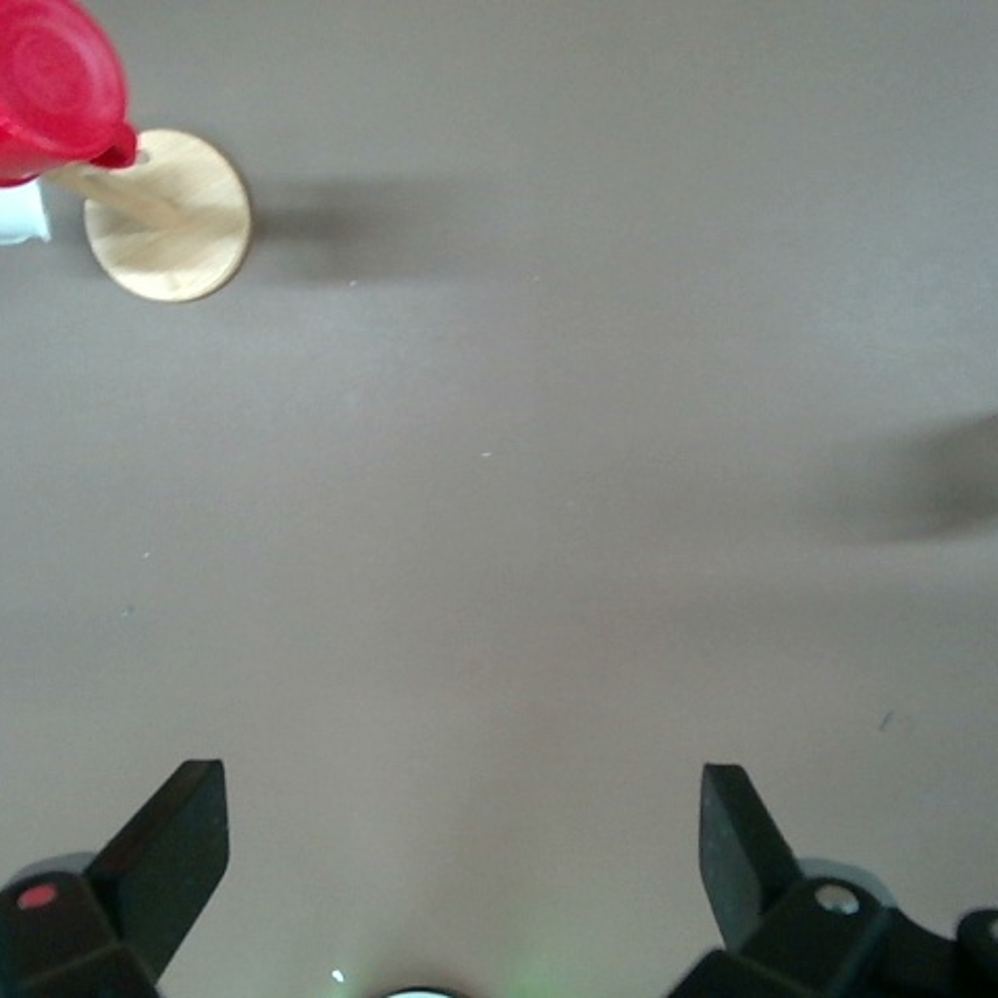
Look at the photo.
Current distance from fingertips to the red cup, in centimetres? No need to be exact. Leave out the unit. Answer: 35
